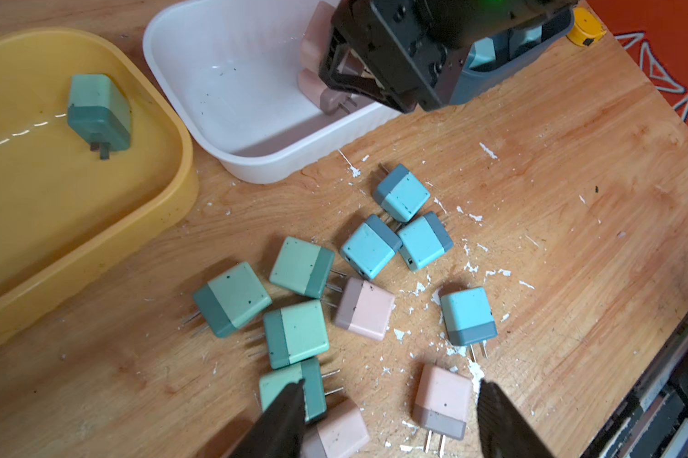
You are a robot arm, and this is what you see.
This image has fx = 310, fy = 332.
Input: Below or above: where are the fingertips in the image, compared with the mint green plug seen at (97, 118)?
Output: The fingertips appear below the mint green plug seen at (97, 118) in the image.
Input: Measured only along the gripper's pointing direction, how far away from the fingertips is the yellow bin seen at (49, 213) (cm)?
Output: The gripper's remaining advance to be level with the yellow bin is 16.3 centimetres.
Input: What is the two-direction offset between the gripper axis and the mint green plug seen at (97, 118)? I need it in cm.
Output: The sideways and vertical offset from the gripper's axis to the mint green plug seen at (97, 118) is 22.9 centimetres left and 4.7 centimetres up.
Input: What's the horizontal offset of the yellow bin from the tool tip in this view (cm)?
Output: The side offset from the fingertips to the yellow bin works out to 27.4 centimetres left.
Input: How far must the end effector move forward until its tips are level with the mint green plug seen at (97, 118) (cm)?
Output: In the gripper's forward direction, the gap from the tips to the mint green plug seen at (97, 118) measures 18.9 centimetres.
